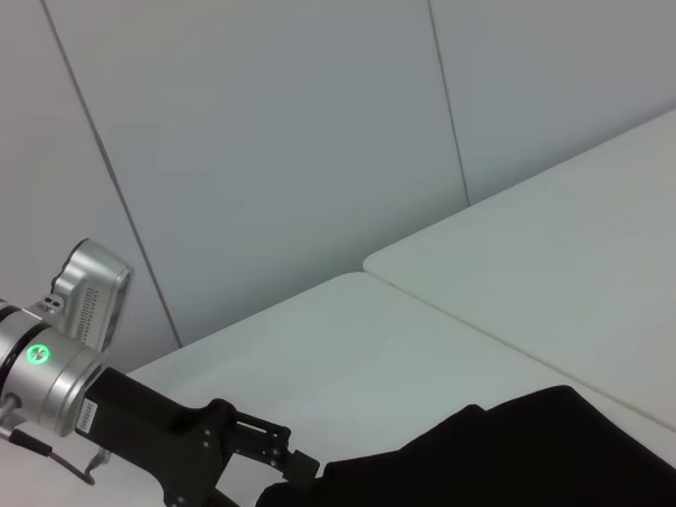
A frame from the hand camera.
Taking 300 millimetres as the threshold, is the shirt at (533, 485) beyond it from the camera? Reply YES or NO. YES
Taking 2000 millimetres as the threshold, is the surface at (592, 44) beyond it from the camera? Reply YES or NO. NO
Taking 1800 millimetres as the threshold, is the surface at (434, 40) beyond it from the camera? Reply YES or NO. NO
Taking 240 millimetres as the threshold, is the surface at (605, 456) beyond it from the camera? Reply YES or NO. YES
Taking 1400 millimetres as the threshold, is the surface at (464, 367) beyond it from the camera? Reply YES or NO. NO
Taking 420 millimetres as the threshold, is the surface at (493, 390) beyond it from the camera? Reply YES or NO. YES
